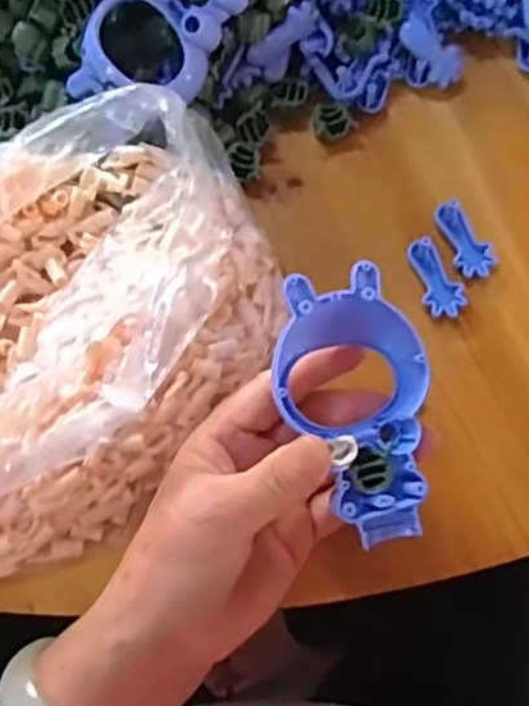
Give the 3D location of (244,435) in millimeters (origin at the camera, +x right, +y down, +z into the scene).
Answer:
(-8, 33, 307)

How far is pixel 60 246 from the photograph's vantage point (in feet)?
1.202

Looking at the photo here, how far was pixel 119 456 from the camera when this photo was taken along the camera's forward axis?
0.326 meters

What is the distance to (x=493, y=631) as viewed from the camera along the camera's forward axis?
838mm

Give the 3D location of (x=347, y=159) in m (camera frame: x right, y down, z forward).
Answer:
(0.043, -0.100, 0.384)

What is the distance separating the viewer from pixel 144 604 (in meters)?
0.283

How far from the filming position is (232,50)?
0.366 meters

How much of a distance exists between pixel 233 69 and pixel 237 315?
0.423 feet

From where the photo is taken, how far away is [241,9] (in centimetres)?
35.0

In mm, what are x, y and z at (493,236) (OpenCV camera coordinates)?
(114, -58, 372)

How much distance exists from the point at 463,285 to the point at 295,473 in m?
0.143

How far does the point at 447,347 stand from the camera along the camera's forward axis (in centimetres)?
35.5

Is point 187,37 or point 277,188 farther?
point 277,188

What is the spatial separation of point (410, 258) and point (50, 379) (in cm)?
17.6

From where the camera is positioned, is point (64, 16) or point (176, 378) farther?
point (64, 16)

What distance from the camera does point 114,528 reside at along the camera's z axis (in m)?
0.333

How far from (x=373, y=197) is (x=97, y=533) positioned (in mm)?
207

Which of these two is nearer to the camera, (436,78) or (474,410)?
(474,410)

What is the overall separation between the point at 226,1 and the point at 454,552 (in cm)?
27.0

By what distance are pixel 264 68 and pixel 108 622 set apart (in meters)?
0.269

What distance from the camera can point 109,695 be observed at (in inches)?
11.27
